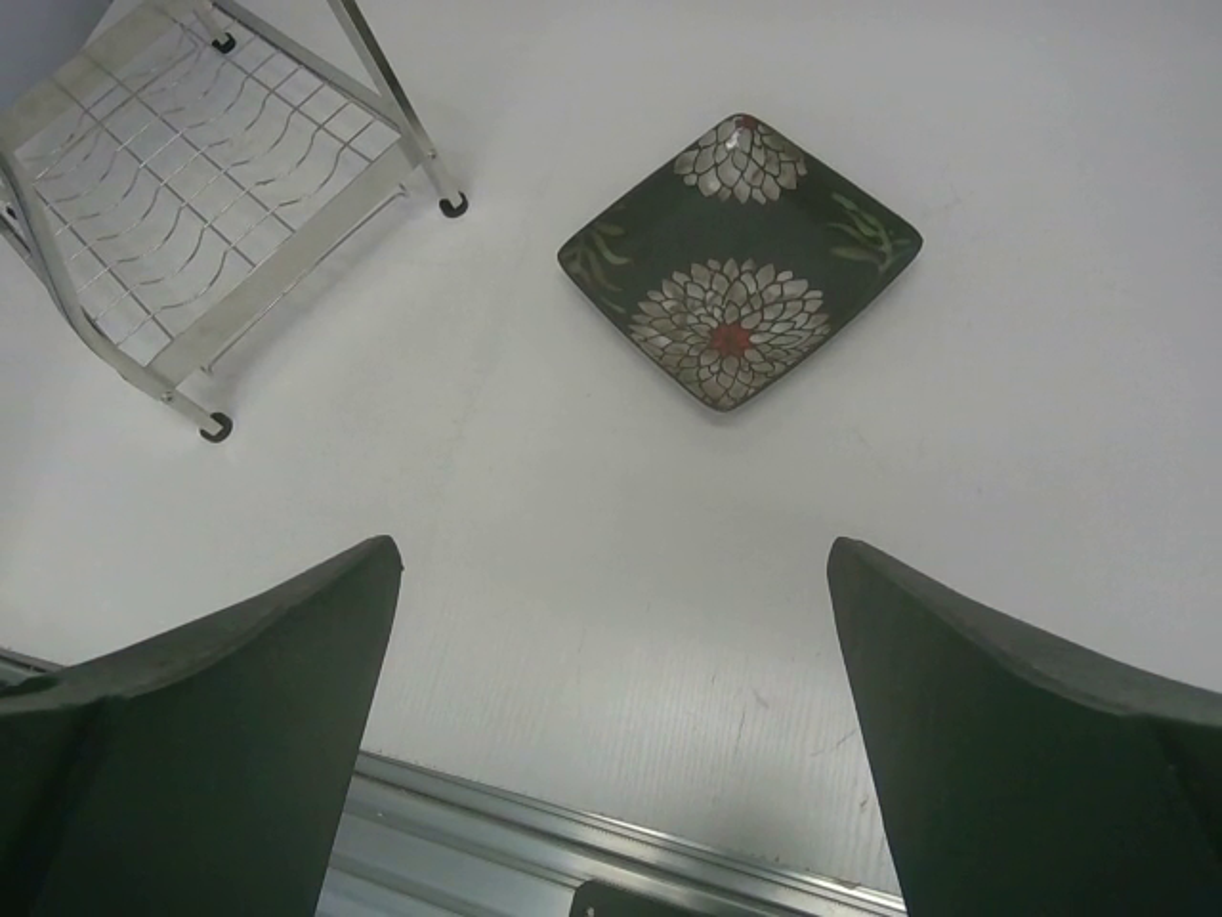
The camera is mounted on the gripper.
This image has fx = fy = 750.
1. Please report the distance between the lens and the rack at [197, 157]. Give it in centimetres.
It's 64.8cm away.
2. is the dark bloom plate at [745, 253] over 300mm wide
no
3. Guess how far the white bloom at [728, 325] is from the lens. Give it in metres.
The camera is 0.517m from the white bloom at [728, 325].
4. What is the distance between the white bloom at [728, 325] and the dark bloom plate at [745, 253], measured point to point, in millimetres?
My estimate is 64mm.
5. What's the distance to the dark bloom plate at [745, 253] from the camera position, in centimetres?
It's 53.9cm away.
